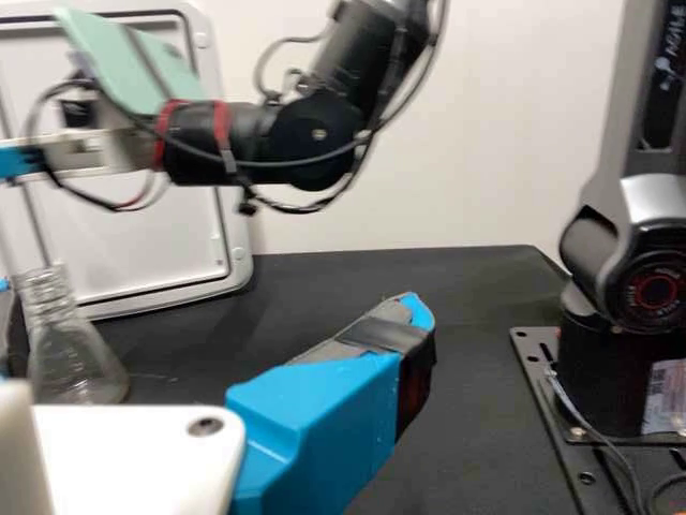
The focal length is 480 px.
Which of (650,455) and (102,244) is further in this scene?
(102,244)

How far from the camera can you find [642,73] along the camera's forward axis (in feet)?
0.882

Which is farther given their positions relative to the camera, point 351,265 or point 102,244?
point 351,265

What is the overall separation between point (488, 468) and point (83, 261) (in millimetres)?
497

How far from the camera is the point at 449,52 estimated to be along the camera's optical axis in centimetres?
68.2

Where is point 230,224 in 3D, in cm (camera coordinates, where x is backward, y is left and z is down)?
(-61.5, 14.1, -4.4)

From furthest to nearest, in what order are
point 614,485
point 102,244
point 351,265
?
point 351,265 > point 102,244 > point 614,485

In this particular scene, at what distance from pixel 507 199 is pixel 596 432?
475 millimetres

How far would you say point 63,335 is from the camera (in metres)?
0.405

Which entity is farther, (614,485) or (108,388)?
(108,388)

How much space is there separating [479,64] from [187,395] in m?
0.578

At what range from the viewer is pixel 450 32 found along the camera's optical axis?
673 mm

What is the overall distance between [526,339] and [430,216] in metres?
0.326

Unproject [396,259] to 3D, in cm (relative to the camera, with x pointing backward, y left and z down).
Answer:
(-74.2, -8.6, 0.0)

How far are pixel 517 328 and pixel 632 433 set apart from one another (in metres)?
0.168

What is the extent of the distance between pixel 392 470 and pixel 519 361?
181 mm

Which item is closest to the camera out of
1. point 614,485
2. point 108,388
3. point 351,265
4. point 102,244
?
point 614,485

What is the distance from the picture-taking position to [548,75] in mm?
689

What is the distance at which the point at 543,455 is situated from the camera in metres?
0.347

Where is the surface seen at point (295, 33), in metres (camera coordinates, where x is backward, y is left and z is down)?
(-0.686, 0.064, -0.320)

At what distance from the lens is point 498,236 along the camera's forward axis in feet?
2.538

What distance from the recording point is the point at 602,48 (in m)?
0.674

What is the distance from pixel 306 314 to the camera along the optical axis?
22.90 inches
